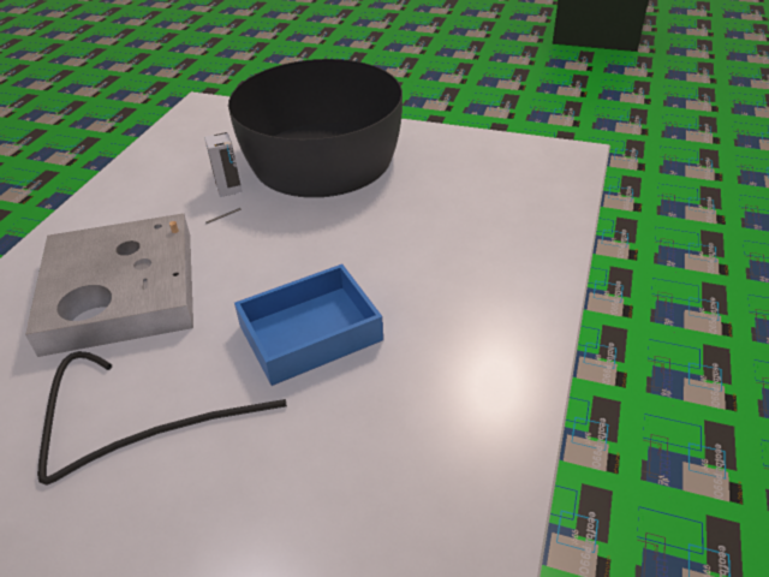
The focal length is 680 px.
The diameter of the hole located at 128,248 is 1.0 inches.
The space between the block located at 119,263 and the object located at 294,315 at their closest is 1.8 inches.
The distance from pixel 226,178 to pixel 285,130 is 6.4 inches.
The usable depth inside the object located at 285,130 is 3.4 inches.
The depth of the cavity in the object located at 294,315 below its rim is 1.1 inches.
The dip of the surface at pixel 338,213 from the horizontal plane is 0°.
